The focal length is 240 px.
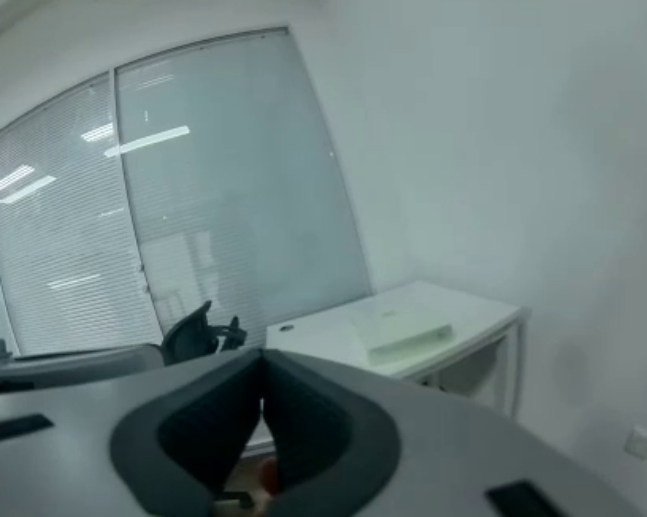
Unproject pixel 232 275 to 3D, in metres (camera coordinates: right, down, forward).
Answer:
(-0.428, 0.086, 1.074)

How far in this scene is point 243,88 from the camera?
3.341 feet

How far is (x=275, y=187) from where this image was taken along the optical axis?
1.102 metres

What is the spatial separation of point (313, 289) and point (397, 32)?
4.081 feet

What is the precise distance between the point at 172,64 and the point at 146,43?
10.46 inches

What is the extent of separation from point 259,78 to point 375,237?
1.059 metres

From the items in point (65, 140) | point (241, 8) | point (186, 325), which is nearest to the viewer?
point (186, 325)

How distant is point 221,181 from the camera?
1.027 metres

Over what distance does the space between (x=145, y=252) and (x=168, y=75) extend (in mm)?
1009

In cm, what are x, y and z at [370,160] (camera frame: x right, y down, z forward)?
(26.1, -50.6, 121.1)

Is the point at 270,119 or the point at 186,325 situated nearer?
the point at 186,325

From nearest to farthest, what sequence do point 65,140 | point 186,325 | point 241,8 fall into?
point 186,325 < point 65,140 < point 241,8

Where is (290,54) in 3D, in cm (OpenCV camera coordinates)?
(-13.0, -116.4, 107.5)

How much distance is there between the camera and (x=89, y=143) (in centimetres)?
79.6

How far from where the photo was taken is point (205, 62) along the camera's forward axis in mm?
944

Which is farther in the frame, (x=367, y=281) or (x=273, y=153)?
(x=367, y=281)

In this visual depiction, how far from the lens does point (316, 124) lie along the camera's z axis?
1140mm

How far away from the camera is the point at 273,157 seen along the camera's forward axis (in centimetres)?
108.9

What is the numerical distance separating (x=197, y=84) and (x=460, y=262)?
5.125 feet

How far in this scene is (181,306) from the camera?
101.6cm

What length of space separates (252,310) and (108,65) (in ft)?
5.528

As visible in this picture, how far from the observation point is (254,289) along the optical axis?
1.108 m
